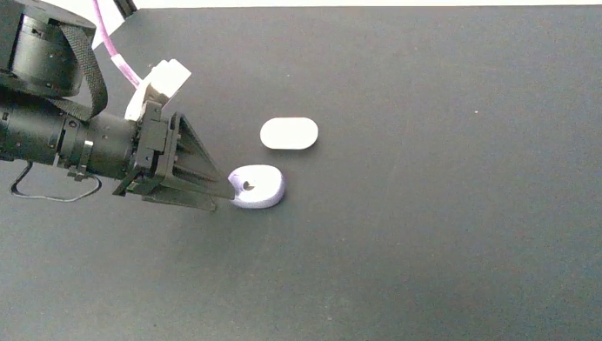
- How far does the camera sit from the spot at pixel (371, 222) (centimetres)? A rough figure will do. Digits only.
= 36
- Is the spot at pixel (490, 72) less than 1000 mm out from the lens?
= yes
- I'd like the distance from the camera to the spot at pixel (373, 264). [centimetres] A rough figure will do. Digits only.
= 33
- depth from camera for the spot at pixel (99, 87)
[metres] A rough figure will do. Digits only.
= 0.28
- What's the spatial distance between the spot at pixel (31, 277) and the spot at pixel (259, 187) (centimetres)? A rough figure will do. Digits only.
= 27
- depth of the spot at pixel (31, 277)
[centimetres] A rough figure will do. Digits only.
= 39
